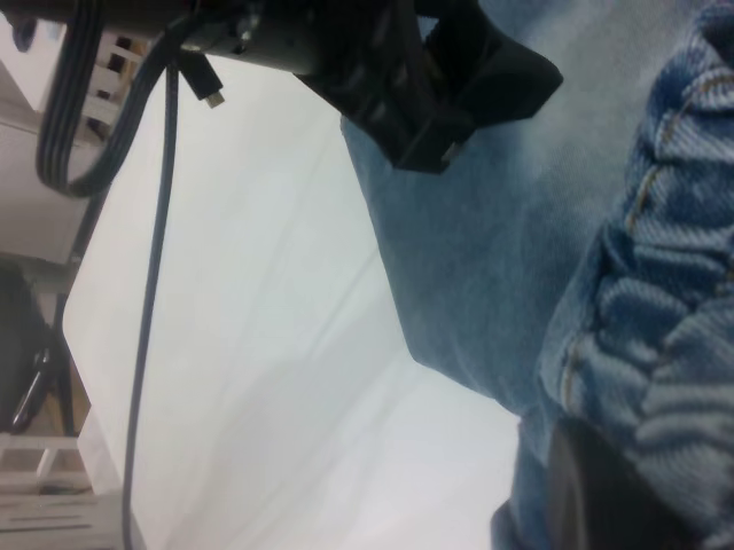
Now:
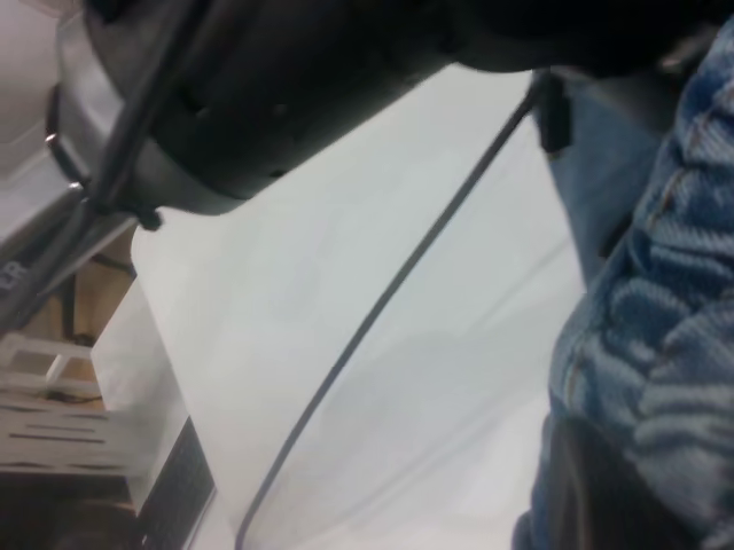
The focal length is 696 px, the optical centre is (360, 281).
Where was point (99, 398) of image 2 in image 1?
[90, 486]
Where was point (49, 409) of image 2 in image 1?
[34, 501]
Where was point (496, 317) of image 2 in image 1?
[331, 330]
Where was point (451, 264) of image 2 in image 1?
[297, 288]
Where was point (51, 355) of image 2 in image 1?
[39, 450]
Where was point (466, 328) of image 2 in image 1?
[311, 344]
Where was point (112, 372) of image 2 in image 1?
[97, 458]
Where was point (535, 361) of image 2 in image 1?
[362, 363]
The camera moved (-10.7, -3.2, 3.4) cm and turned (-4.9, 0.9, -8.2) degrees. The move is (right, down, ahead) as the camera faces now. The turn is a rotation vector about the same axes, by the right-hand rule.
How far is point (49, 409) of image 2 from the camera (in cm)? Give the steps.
Same point in image 1: (34, 501)
Lens distortion: small
With the camera's turn undone = (34, 501) rotated by (4.9, -0.9, 8.2) degrees = (4, 390)
Shift in x = 4 − 49 = -45 px
Pixels from centre = 4 − 360 = -356 px
Depth = (focal length × move right − pixels from centre × move ahead) ÷ shift = (696 × (-10.7) − (-356) × 3.4) ÷ (-45) = (-7447.2 − (-1210.4)) ÷ (-45) = -6236.8 ÷ (-45) = 138.6 cm
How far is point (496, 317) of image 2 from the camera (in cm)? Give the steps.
Same point in image 1: (331, 330)
Lens distortion: small
With the camera's turn undone = (331, 330) rotated by (4.9, -0.9, 8.2) degrees = (318, 265)
Shift in x = 318 − 496 = -178 px
Pixels from centre = 318 − 360 = -42 px
Depth = (focal length × move right − pixels from centre × move ahead) ÷ shift = (696 × (-10.7) − (-42) × 3.4) ÷ (-178) = (-7447.2 − (-142.8)) ÷ (-178) = -7304.4 ÷ (-178) = 41.0 cm
